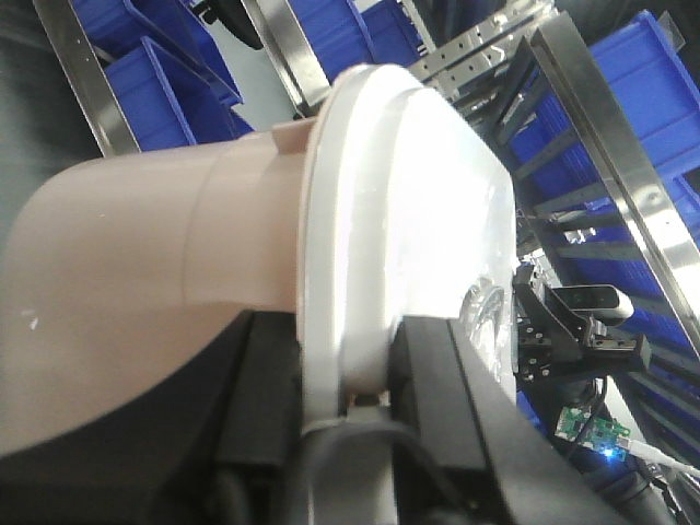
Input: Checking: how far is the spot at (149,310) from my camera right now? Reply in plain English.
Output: 4.6 in from the camera.
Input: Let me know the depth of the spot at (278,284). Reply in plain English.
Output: Depth: 4.5 in.
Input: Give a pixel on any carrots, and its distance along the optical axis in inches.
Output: I'd need a view that shows the carrots, and this one doesn't.
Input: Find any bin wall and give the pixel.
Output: (143,264)
